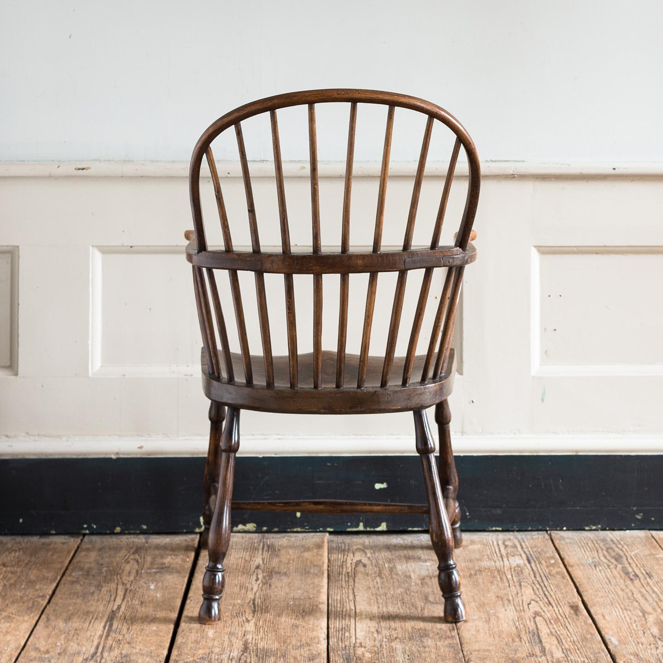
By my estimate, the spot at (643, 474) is 2.59 m from the camera.
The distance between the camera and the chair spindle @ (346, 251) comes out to 1.95 m.
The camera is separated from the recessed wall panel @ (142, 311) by 2.57 m.
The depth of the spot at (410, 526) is 2.57 m.
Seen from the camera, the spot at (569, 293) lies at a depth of 2.59 m.
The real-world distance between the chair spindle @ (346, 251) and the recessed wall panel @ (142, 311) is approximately 0.78 m.
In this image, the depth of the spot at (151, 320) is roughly 2.57 m.
